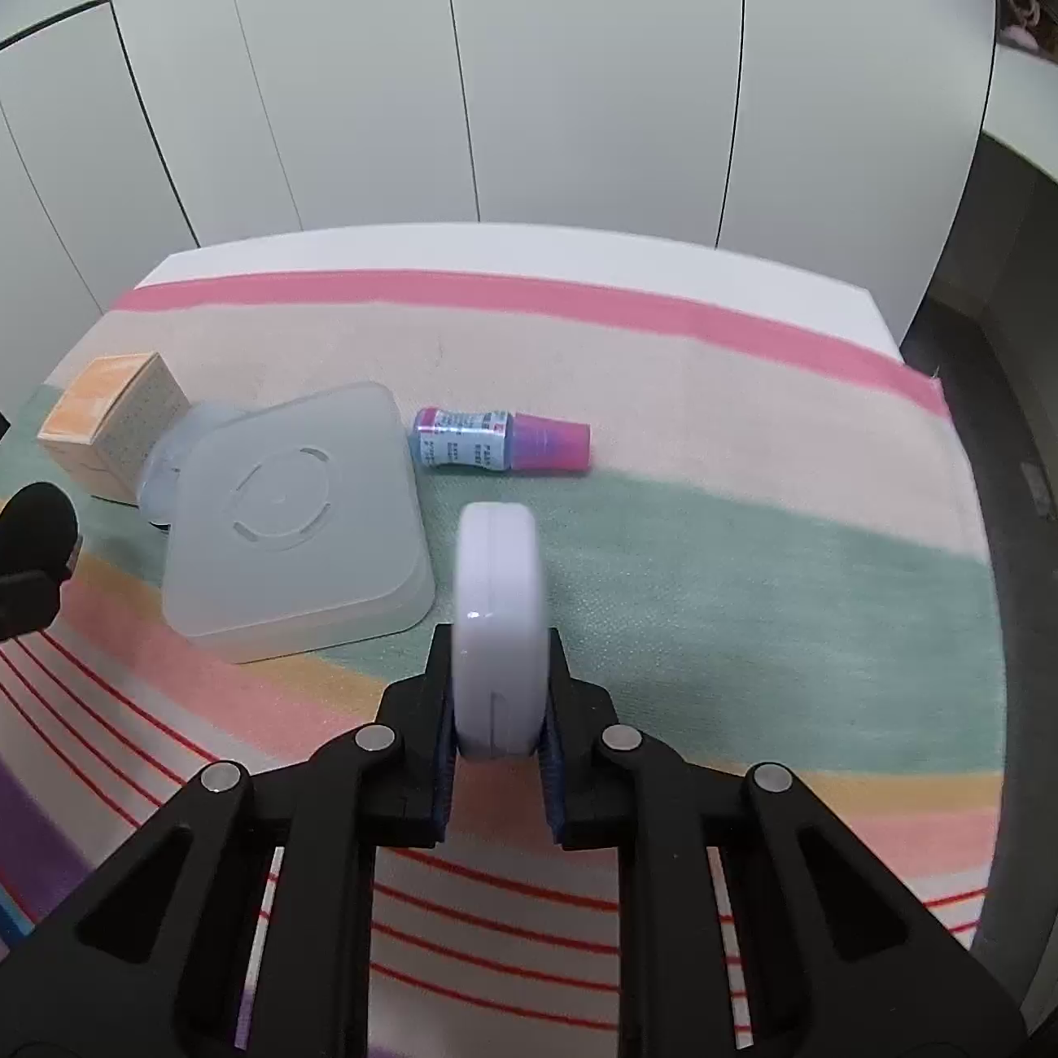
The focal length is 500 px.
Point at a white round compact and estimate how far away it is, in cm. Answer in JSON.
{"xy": [496, 619], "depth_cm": 8.4}
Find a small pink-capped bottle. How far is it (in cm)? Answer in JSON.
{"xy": [500, 442], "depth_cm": 15.6}
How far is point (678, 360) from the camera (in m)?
0.19
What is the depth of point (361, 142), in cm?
79.5
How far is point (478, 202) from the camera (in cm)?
86.0
